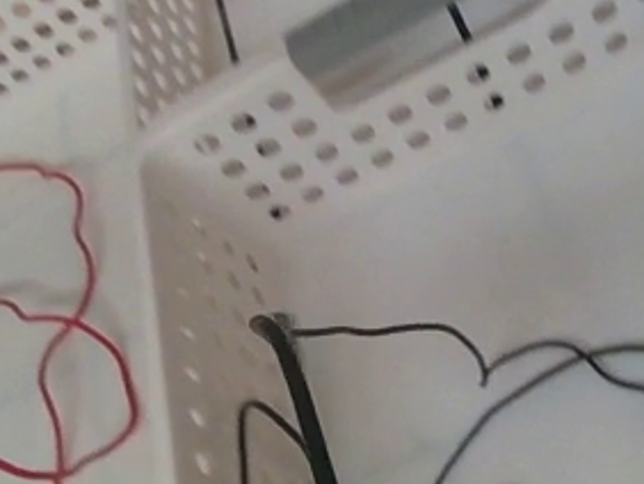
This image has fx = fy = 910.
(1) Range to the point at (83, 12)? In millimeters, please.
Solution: Approximately 439 millimetres.
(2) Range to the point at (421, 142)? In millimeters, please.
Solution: Approximately 322 millimetres.
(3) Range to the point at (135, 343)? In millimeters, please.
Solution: Approximately 376 millimetres.
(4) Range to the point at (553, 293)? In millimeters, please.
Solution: Approximately 294 millimetres.
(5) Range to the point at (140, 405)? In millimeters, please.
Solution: Approximately 362 millimetres.
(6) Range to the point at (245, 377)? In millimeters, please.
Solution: Approximately 293 millimetres.
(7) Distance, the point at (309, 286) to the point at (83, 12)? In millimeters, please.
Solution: 195 millimetres
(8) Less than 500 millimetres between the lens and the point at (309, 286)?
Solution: yes
